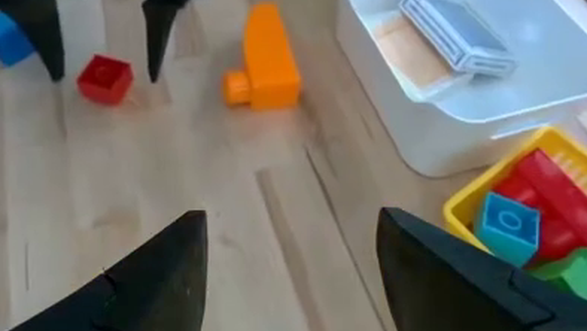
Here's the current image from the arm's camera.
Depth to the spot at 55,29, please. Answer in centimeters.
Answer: 35.9
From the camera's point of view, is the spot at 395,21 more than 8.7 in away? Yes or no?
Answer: yes
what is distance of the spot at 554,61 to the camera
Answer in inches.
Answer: 15.1
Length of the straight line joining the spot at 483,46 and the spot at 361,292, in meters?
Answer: 0.219
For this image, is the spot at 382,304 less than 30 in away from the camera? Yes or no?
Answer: yes
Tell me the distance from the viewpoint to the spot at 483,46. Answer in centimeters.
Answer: 39.4
